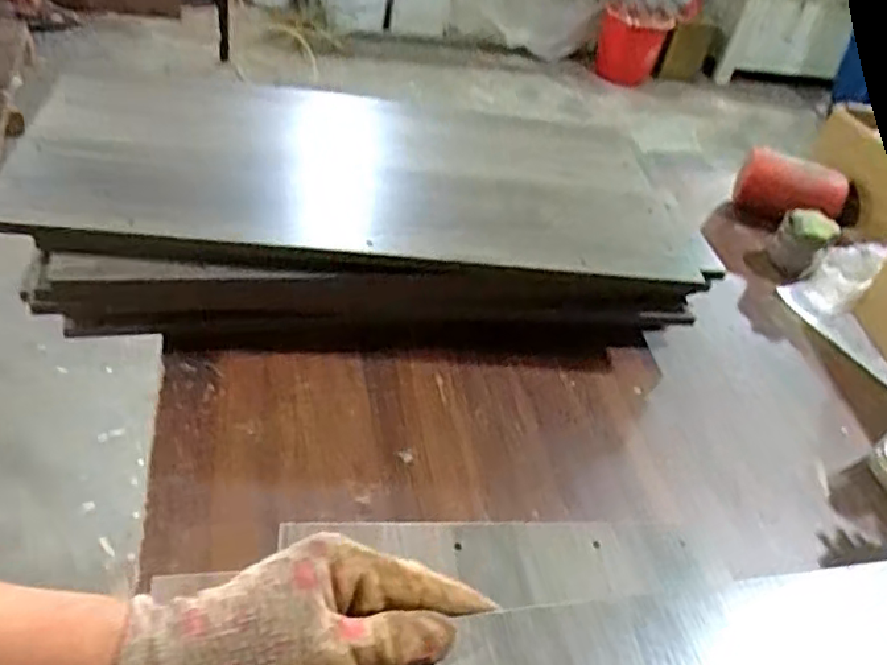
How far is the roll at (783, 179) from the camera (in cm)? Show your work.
Edges: (737, 174), (843, 207)
Actual size ≈ 13.7 cm
Size in the image = √((843 − 737)² + (207 − 174)²) = 111 px
Focal length ≈ 770 px
Depth = focal length × actual size ÷ size in the image = 770 × 13.7 ÷ 111 = 95.0 cm
